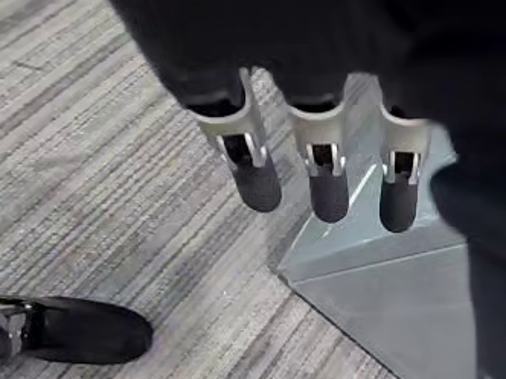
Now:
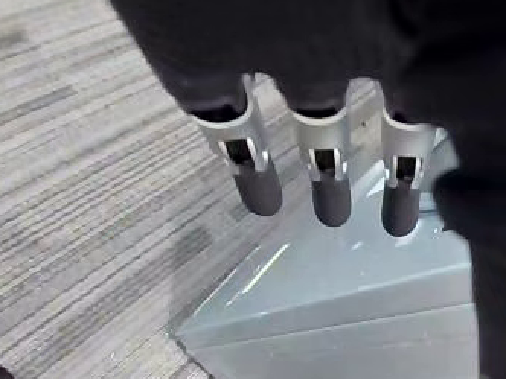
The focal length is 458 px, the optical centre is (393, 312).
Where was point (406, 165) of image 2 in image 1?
on the gripper
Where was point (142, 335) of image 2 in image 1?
[247, 272]
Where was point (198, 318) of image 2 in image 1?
[298, 251]
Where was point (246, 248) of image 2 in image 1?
hidden
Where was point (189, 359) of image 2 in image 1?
[292, 292]
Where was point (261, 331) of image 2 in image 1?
[366, 258]
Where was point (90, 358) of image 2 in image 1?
[206, 297]
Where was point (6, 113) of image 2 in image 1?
[89, 60]
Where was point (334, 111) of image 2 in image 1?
on the gripper
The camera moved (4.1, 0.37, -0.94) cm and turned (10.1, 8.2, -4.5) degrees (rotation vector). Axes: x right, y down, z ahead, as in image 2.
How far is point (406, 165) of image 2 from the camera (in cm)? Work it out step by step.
In image 1: it moves with the camera, so can't triangulate
Estimated depth ≈ 15.9 cm
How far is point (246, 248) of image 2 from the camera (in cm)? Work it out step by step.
In image 1: hidden, so can't triangulate
Estimated depth ≈ 70.9 cm
